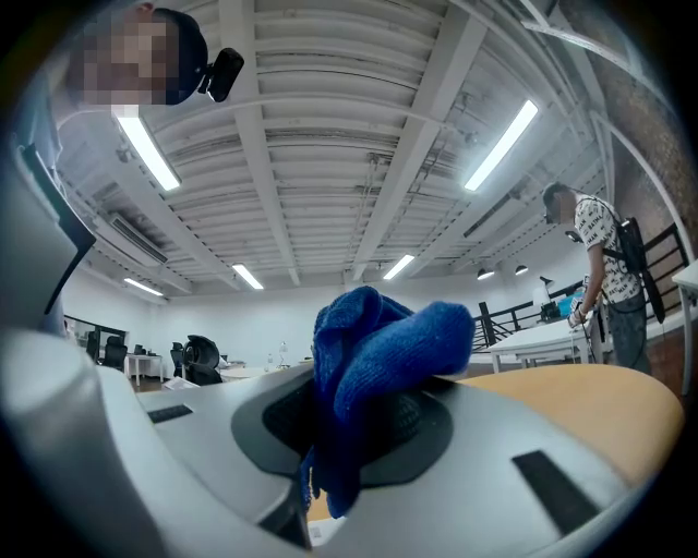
distance camera to the point at (194, 266) (m): 2.97
the point at (259, 243) to the point at (419, 378) straight line (m): 3.32
depth to the point at (259, 243) (m): 2.83
the point at (481, 284) observed depth (m): 4.12
the point at (428, 295) distance from lens (m): 4.13
